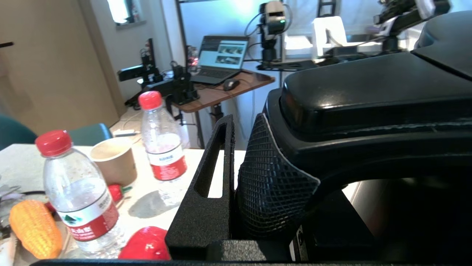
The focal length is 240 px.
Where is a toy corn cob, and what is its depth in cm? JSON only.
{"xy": [35, 227], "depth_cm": 37.2}
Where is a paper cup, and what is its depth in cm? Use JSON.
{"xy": [114, 160], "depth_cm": 44.3}
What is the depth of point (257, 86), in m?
1.161
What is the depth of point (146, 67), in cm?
124.0
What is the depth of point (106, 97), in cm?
259.4
